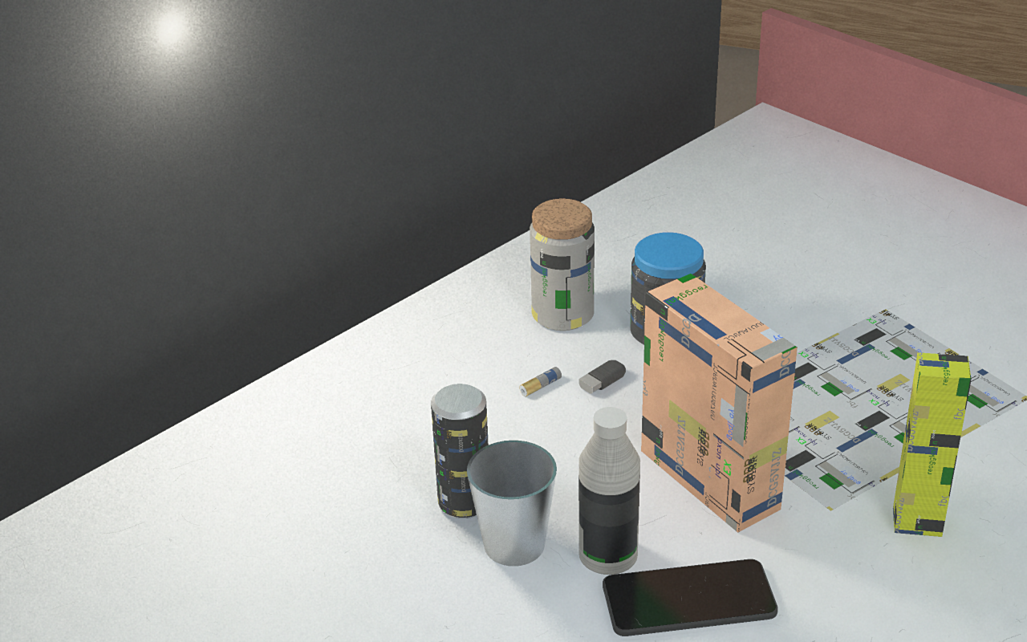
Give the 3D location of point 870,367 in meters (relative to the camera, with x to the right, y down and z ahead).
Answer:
(0.395, 0.052, 1.699)

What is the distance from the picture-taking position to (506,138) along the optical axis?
200.2cm

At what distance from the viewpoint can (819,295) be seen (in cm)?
181.6

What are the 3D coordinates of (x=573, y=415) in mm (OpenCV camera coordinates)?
(64, 101, 1645)

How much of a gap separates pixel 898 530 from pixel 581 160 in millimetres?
828

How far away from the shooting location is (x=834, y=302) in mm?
1804

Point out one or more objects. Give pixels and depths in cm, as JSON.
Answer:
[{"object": "plug", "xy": [602, 376], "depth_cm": 167.3}, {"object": "bottle", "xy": [609, 496], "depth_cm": 139.2}]

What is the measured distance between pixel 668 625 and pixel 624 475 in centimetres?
14.1

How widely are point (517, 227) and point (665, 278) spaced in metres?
0.454

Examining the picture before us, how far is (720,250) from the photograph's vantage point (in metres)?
1.901

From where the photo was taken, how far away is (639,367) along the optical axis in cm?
171.0

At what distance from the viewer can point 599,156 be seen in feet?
7.092

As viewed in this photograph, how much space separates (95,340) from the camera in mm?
1653

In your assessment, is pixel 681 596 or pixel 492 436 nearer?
pixel 681 596

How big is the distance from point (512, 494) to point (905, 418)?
44.3cm

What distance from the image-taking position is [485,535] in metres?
1.452

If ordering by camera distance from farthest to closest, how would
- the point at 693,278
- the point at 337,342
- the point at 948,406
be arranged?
the point at 337,342
the point at 693,278
the point at 948,406

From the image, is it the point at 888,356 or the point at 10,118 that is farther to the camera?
the point at 888,356
